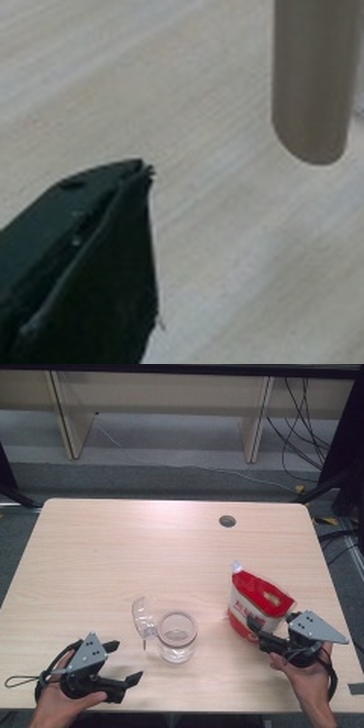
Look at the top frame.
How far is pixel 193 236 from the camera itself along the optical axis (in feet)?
0.576

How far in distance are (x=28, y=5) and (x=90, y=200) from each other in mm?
154

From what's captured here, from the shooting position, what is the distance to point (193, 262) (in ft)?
0.561

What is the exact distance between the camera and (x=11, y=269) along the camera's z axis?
77mm

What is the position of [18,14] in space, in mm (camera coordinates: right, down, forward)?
(-46, -49, 227)

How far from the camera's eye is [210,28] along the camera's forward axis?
0.216 meters

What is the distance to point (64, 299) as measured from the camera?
0.258 ft

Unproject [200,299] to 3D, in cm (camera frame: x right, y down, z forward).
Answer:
(0.5, 2.6, 16.6)

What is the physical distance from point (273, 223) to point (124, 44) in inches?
2.94

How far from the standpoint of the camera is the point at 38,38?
0.725 ft

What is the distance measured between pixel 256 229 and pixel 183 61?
6.0cm

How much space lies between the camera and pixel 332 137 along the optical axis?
0.474 feet

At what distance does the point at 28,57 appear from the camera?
0.216 meters

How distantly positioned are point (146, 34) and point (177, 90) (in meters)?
0.025

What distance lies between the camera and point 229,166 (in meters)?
0.186

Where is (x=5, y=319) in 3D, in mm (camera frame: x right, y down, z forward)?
(-15, 12, 71)
